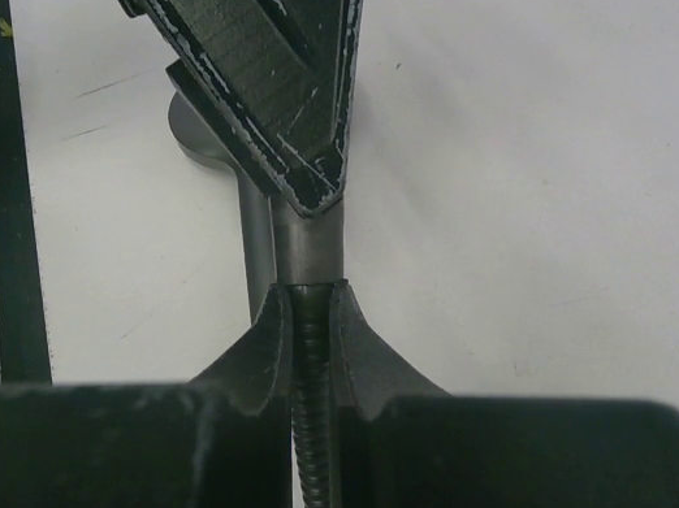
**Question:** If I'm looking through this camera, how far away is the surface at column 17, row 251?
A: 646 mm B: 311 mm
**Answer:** B

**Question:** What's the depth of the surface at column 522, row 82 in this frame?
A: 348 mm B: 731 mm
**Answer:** A

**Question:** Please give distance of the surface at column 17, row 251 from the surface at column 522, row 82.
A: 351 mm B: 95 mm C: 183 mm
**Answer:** A

